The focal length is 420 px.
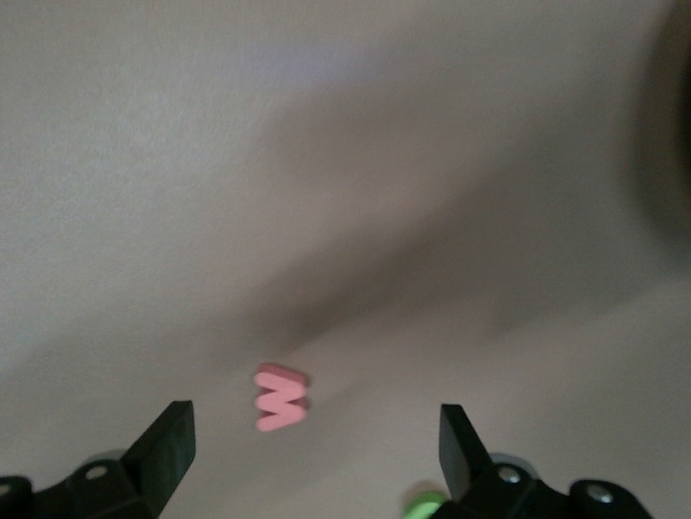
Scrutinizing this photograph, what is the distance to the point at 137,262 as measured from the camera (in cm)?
19.1

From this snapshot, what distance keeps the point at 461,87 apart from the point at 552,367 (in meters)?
0.150

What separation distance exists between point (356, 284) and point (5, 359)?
177 millimetres

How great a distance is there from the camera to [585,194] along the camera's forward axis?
191 millimetres

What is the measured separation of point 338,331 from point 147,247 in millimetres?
98

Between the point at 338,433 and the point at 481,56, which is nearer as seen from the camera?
the point at 481,56

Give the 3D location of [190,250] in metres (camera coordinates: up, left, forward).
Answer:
(0.005, 0.072, 0.191)

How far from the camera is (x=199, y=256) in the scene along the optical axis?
0.192m

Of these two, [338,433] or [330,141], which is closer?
[330,141]

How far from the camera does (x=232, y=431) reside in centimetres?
22.4

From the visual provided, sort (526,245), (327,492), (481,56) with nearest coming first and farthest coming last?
(481,56)
(526,245)
(327,492)

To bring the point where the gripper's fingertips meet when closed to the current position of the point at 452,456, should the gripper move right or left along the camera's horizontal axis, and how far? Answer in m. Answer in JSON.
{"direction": "right", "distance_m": 0.043}

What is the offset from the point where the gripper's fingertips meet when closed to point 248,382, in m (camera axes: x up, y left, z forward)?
(-0.002, 0.040, 0.051)

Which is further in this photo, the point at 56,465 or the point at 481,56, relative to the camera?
the point at 56,465

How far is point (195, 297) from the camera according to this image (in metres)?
0.198

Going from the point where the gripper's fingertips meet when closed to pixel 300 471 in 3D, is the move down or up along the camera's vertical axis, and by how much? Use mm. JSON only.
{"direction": "down", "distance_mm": 59}

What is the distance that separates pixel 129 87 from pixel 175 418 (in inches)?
5.14

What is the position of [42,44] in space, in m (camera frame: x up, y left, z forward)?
(0.085, 0.120, 0.162)

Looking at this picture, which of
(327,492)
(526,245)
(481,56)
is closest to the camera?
(481,56)

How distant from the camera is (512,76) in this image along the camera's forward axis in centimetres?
17.3

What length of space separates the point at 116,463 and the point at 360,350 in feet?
0.397

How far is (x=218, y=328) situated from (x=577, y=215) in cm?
17.9

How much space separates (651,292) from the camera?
0.209m

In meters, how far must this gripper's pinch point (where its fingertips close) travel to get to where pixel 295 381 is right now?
0.047

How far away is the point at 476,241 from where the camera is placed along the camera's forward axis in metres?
0.196

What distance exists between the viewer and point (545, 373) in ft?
0.726

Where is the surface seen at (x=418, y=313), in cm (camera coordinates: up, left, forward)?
(-2.6, -3.5, 20.6)
